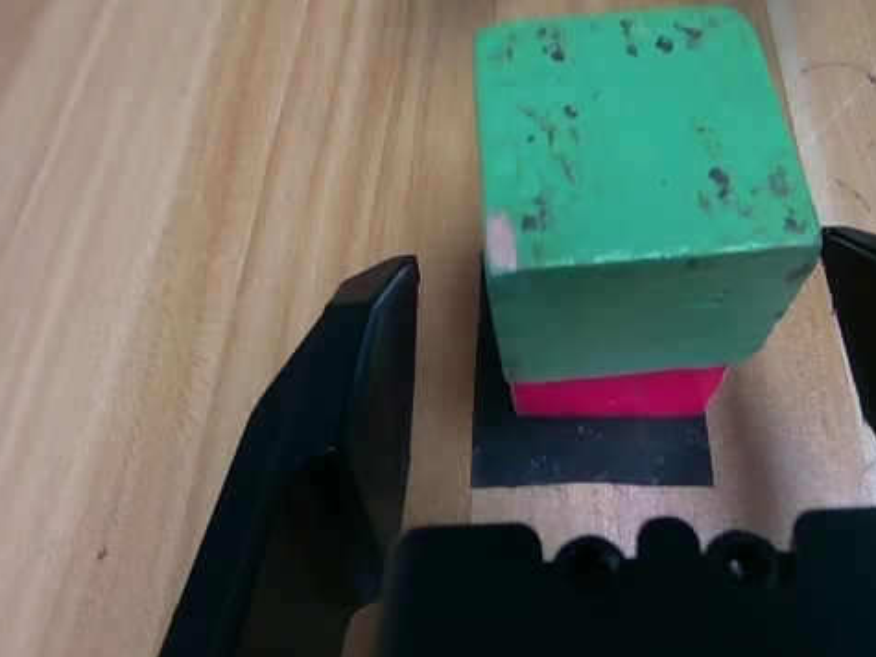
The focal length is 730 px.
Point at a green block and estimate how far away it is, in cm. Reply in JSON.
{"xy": [651, 224], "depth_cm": 8.8}
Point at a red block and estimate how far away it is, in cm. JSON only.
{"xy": [668, 392], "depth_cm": 14.0}
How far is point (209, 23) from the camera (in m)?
0.218
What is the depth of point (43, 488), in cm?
14.9
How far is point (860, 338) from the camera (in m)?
0.113
